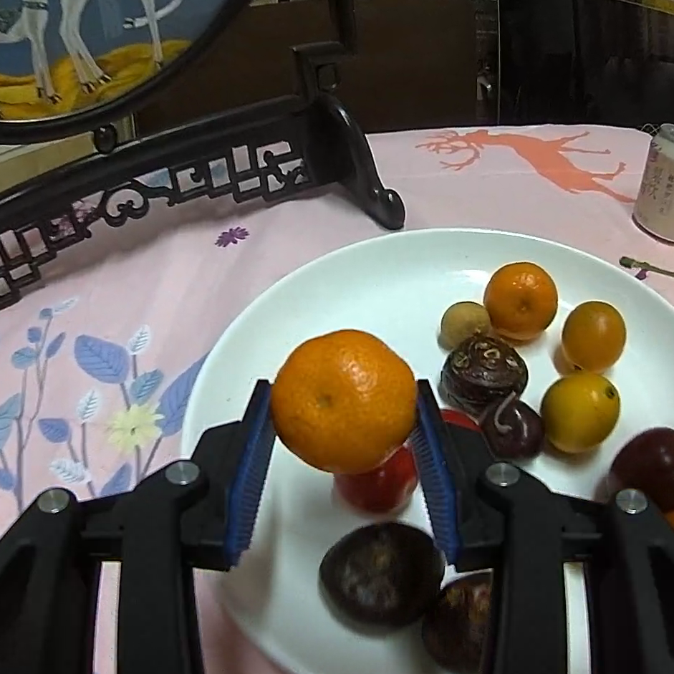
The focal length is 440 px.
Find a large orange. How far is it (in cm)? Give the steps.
Pixel: (342, 391)
Opposite edges: (290, 354), (395, 449)
Apparent size = sqrt((395 - 290)**2 + (449 - 354)**2) = 142 px
True size ~ 3.6 cm
Depth = focal length * true size / apparent size = 440 * 3.6 / 142 = 11.2 cm
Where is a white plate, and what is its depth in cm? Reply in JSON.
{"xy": [390, 287], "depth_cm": 25.3}
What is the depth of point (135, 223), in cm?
36.0
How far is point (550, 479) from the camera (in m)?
0.162
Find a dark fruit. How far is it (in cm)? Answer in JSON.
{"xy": [382, 575], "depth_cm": 11.7}
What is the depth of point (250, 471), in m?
0.084
